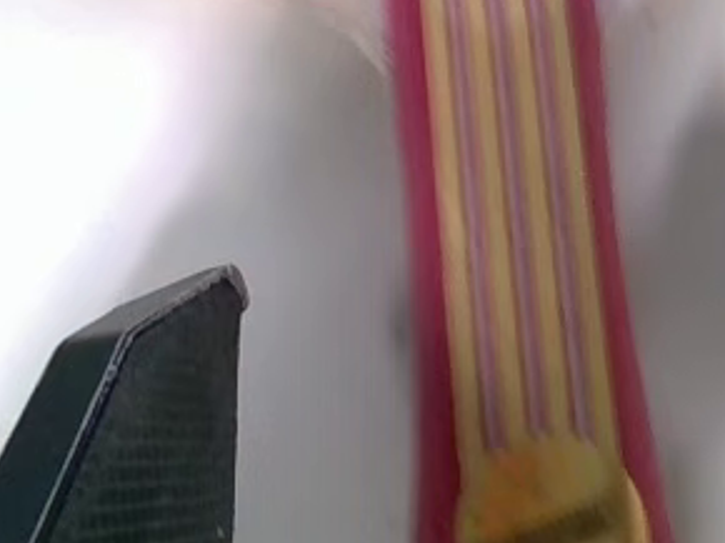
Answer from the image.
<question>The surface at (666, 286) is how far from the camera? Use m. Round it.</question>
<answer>~0.12 m</answer>
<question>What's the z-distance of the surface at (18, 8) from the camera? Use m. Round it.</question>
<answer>~0.12 m</answer>
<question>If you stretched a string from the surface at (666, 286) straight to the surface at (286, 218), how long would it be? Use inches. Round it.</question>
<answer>~2 in</answer>
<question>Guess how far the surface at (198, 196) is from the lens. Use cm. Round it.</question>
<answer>~12 cm</answer>
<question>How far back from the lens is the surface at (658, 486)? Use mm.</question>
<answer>~98 mm</answer>
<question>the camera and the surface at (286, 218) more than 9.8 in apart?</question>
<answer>Nope</answer>
